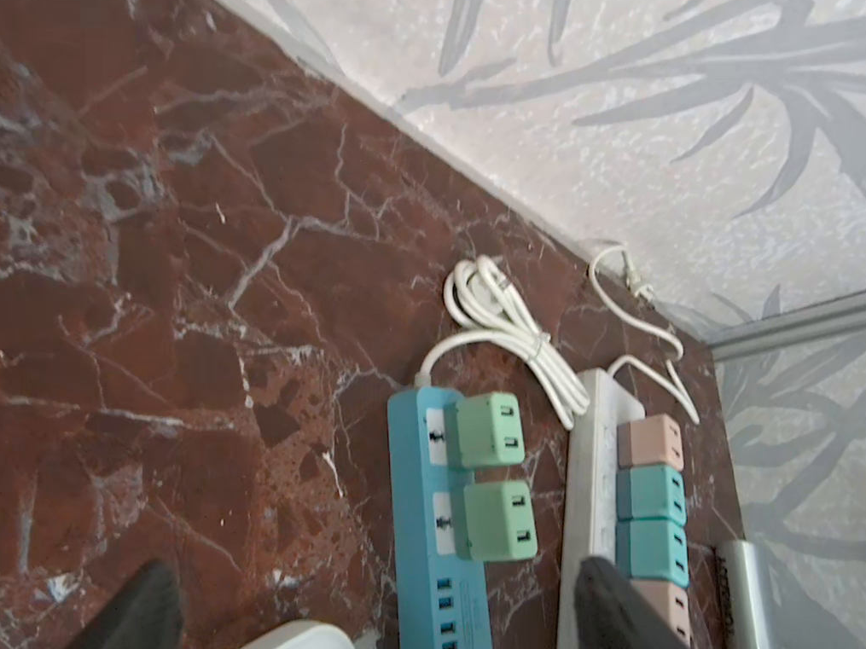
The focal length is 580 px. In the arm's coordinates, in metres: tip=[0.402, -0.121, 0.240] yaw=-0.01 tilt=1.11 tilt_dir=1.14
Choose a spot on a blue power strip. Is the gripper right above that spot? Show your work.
Blue power strip: pixel (445, 641)
Going straight down, the gripper lands at: (39, 596)
Offset right in the picture ≈ 0.215 m
Offset up in the picture ≈ -0.024 m
Picture right, in the arm's axes = (cos(yaw), sin(yaw)) = (cos(-0.01), sin(-0.01)) = (1.000, -0.010)
Picture up, in the arm's axes = (-sin(yaw), cos(yaw)) = (0.010, 1.000)
Move = offset right · picture right + offset up · picture up = 0.215 · (1.000, -0.010) + (-0.024) · (0.010, 1.000) = (0.215, -0.026) m
Target = tip + move = (0.402, -0.121) + (0.215, -0.026) = (0.617, -0.147) m
Distance to move = √(0.215² + (-0.026)²) = 0.217 m
Lined up (within 0.02 m)? 0.217 ≥ 0.02, so no
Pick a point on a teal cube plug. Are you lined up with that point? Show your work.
Teal cube plug: pixel (491, 507)
Going straight down, the gripper lands at: (39, 596)
Offset right in the picture ≈ 0.222 m
Offset up in the picture ≈ 0.043 m
Picture right, in the arm's axes = (cos(yaw), sin(yaw)) = (cos(-0.01), sin(-0.01)) = (1.000, -0.010)
Picture up, in the arm's axes = (-sin(yaw), cos(yaw)) = (0.010, 1.000)
Move = offset right · picture right + offset up · picture up = 0.222 · (1.000, -0.010) + 0.043 · (0.010, 1.000) = (0.222, 0.041) m
Target = tip + move = (0.402, -0.121) + (0.222, 0.041) = (0.624, -0.080) m
Distance to move = √(0.222² + 0.041²) = 0.226 m
Lined up (within 0.02 m)? 0.226 ≥ 0.02, so no
